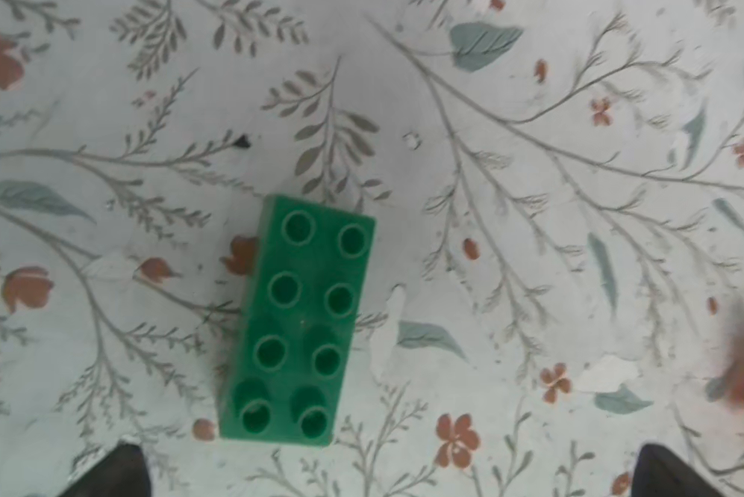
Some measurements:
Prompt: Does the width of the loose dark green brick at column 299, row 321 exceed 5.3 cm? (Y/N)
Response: N

